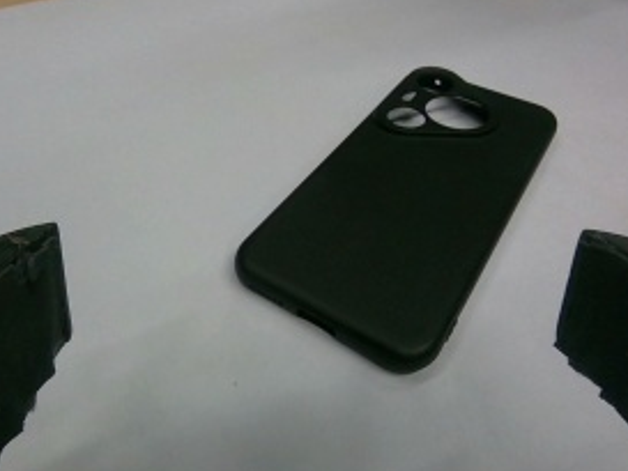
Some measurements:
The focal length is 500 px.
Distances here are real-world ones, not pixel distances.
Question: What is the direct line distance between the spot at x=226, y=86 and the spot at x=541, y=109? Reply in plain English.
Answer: The distance separating the spot at x=226, y=86 and the spot at x=541, y=109 is roughly 16.1 centimetres.

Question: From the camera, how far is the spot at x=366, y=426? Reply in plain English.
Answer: The distance from the camera to the spot at x=366, y=426 is 15.1 centimetres.

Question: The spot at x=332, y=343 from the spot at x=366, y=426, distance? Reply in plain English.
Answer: The estimated distance from the spot at x=366, y=426 to the spot at x=332, y=343 is 2.9 centimetres.

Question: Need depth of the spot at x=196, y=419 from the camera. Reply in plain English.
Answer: Relative to the camera, the spot at x=196, y=419 sits at a depth of 14.9 centimetres.

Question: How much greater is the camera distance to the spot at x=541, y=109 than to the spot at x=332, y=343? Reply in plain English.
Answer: From the camera, the spot at x=541, y=109 is more distant than the spot at x=332, y=343 by 8.2 centimetres.

